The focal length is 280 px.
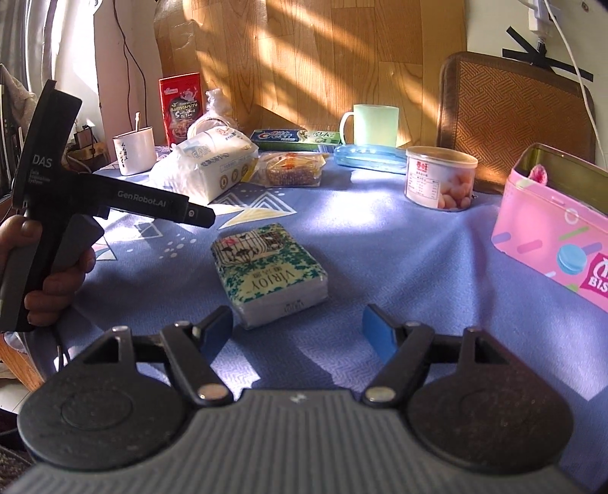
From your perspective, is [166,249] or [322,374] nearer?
[322,374]

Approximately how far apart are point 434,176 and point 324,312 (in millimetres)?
193

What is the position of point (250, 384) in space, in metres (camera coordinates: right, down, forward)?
(-0.022, 0.069, 0.127)

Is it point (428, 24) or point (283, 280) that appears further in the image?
point (428, 24)

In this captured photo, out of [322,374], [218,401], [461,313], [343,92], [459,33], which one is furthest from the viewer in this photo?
[343,92]

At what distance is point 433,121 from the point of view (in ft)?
1.558

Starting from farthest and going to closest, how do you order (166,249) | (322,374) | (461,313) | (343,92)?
(343,92) → (166,249) → (461,313) → (322,374)

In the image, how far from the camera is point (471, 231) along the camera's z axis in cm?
21.7

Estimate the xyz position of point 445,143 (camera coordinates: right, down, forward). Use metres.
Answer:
(0.283, -0.190, 0.459)

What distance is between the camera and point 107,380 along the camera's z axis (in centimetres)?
5.2

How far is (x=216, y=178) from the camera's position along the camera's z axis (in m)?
0.323

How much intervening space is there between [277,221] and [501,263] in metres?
0.209

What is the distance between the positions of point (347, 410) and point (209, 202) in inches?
11.71

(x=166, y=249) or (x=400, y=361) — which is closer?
(x=400, y=361)

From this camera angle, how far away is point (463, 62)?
0.372 metres

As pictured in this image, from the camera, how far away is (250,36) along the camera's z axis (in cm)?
52.3

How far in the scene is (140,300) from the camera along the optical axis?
18.4 cm

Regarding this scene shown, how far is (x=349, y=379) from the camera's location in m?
0.125

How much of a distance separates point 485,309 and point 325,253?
0.127 metres

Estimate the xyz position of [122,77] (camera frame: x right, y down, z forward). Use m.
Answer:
(-0.537, -0.516, 0.645)

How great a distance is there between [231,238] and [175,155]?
16.4cm

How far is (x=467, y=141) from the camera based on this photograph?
43.7 cm

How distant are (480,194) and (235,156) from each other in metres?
0.327
